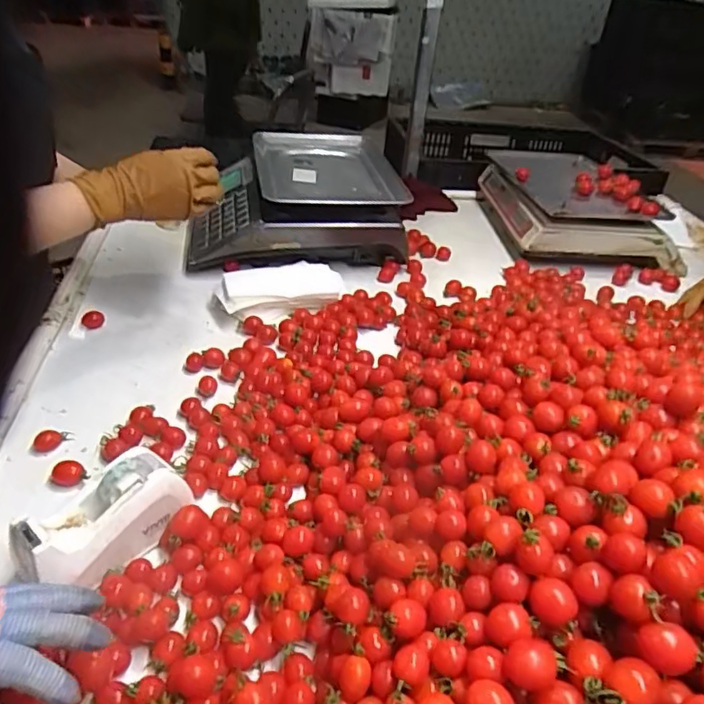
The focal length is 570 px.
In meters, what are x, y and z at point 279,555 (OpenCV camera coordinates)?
(-0.061, 0.171, 0.482)

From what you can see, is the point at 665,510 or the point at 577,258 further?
the point at 577,258

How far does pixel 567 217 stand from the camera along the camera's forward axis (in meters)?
0.981

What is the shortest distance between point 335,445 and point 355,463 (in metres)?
0.034

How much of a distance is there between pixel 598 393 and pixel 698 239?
0.868 meters

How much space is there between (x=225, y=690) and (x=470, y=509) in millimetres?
221

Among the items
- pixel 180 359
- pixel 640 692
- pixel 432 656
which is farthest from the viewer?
pixel 180 359

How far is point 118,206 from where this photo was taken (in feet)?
2.050

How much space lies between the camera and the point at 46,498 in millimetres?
554

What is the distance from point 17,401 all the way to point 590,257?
905 mm

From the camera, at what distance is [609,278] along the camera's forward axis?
102.0 centimetres

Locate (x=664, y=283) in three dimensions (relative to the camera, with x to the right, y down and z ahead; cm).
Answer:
(54.8, -12.0, 100.6)

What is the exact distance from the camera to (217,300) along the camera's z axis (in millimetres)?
843

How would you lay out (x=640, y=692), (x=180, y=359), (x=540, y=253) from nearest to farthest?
(x=640, y=692), (x=180, y=359), (x=540, y=253)

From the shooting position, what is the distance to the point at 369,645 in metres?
0.407

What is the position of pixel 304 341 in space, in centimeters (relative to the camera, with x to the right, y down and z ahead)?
(-6.3, -1.4, 76.2)

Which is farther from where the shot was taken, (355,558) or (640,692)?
(355,558)

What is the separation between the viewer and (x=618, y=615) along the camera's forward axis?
0.376 m

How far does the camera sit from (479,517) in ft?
1.435

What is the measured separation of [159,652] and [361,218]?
0.661 metres

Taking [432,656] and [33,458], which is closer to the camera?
[432,656]

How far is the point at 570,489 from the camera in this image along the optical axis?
1.403ft

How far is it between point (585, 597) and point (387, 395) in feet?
0.947
